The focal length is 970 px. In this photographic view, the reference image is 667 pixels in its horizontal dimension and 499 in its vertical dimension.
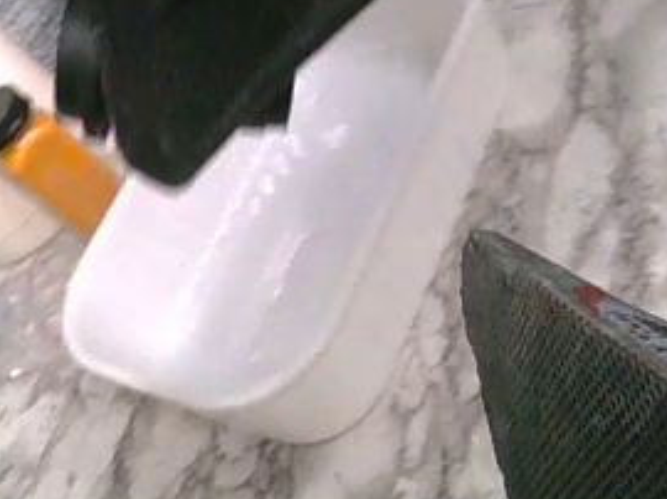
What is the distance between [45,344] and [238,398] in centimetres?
22.7

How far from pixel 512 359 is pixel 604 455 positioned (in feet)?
0.093

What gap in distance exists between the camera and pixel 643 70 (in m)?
0.440

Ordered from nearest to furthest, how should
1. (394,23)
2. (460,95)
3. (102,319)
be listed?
(460,95) < (102,319) < (394,23)

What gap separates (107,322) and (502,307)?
0.355 meters

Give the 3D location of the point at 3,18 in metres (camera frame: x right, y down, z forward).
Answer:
(-0.259, -0.181, 0.722)

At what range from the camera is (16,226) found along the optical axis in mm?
587

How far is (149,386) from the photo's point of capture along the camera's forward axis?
0.398 metres

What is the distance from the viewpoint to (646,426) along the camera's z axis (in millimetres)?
98

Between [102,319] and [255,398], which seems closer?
[255,398]

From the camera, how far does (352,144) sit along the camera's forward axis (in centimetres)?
50.6

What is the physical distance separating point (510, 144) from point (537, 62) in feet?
0.159

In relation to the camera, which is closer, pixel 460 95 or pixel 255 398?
pixel 255 398

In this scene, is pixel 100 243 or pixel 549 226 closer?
pixel 549 226

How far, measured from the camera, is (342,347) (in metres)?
0.373

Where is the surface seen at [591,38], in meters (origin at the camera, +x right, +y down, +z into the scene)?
(0.120, -0.100, 0.466)

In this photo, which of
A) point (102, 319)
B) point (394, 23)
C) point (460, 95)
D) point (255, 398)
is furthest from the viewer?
point (394, 23)

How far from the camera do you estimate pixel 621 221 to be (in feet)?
1.331

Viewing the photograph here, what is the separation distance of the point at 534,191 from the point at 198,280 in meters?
0.177

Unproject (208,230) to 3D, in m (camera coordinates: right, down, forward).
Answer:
(-0.067, -0.010, 0.515)

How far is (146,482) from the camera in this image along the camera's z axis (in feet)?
1.505

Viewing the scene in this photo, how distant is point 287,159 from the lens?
0.525 meters
